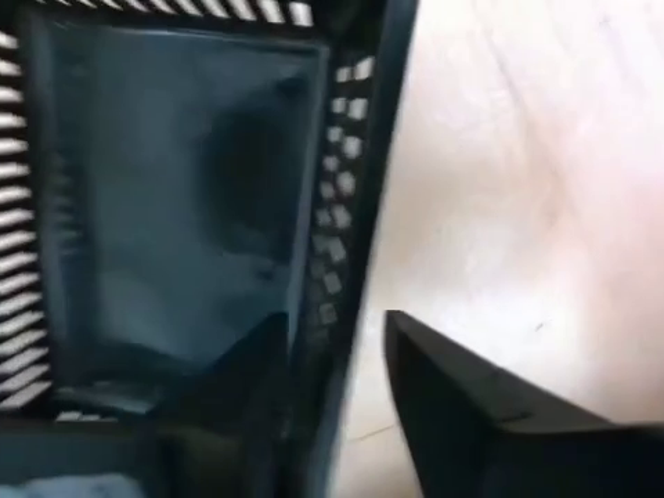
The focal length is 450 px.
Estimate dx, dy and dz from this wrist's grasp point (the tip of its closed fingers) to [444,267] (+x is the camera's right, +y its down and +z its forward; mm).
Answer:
(32, -14, 23)

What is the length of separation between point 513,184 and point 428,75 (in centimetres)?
3.7

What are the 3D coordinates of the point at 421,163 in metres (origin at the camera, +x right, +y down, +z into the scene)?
(0.024, -0.023, 0.124)

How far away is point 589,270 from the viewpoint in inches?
5.09

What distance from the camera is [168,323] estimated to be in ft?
0.449

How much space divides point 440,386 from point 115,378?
11.3cm

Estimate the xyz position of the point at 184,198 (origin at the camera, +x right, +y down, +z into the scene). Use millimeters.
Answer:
(-42, -14, 125)

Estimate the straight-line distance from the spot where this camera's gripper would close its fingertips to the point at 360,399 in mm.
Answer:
50

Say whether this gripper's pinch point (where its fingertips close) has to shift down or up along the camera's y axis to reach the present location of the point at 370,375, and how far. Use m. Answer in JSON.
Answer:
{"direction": "down", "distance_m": 0.022}

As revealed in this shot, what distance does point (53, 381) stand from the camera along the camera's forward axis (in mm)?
133

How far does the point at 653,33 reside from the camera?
0.111 metres

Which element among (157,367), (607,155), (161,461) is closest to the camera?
(161,461)

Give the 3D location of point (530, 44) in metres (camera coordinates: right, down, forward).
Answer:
(0.048, -0.050, 0.113)

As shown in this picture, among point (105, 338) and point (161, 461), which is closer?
point (161, 461)

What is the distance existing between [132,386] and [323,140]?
101 mm

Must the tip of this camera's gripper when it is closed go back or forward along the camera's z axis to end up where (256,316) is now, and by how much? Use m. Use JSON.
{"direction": "forward", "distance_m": 0.027}

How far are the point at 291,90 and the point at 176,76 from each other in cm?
3.1

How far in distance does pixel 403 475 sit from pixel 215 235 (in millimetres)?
104

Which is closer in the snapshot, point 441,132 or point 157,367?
point 441,132

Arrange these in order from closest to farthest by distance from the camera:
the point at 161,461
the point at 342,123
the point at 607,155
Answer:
the point at 161,461, the point at 342,123, the point at 607,155

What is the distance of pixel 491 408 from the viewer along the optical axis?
63mm

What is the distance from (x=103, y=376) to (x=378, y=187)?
115 millimetres

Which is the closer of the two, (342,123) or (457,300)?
(342,123)

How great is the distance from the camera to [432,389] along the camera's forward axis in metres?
0.079

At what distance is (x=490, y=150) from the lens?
0.399ft

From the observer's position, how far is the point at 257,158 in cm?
12.0

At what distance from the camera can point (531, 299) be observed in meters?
0.133
